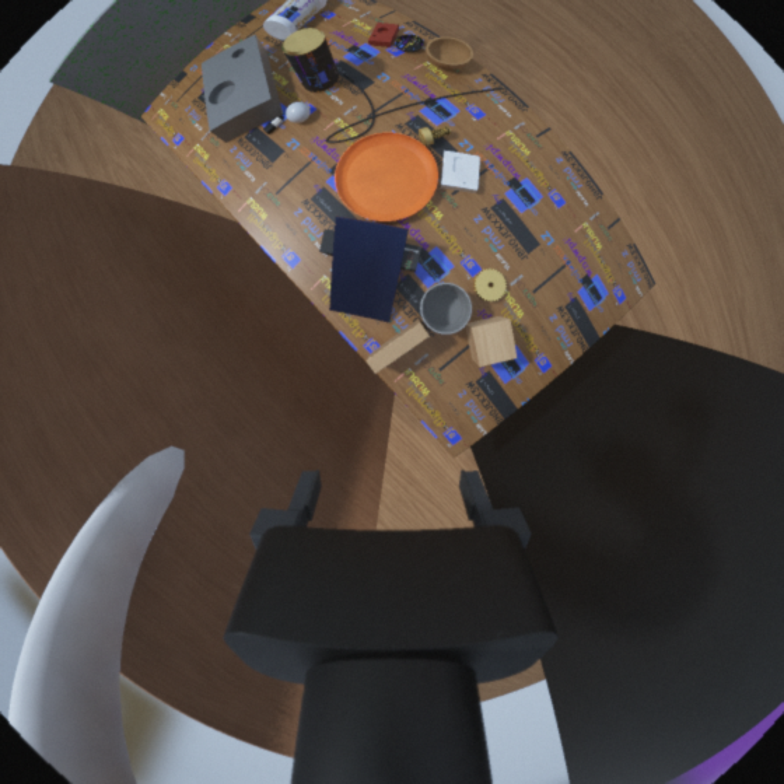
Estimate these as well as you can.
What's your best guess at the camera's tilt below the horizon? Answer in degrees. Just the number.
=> 72
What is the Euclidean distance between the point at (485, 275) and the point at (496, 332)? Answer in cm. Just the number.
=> 9.5
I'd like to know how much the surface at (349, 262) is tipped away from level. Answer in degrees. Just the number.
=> 30
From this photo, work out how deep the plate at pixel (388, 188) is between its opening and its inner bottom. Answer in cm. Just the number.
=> 1.5
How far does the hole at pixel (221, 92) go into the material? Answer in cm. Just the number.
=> 1.8
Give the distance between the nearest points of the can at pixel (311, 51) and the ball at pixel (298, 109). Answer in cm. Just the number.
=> 3.8
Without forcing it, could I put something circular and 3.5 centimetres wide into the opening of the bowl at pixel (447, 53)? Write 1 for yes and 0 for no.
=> 1
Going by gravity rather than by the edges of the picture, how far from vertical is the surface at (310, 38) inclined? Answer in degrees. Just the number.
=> 89
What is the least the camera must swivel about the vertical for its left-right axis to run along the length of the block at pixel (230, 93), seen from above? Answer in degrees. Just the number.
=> 74
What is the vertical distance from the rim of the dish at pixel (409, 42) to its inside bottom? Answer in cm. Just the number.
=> 0.9
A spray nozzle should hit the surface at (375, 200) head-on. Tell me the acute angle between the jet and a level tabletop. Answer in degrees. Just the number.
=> 90
